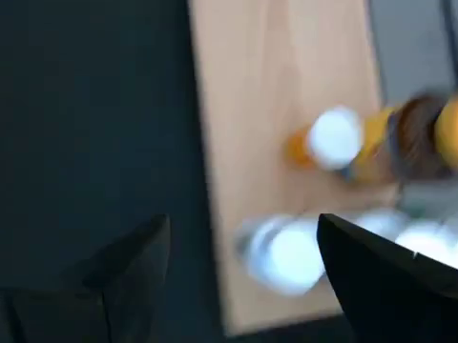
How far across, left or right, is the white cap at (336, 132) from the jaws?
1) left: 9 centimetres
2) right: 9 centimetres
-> 2
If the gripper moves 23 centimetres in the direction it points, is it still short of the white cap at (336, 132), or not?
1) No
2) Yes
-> 1
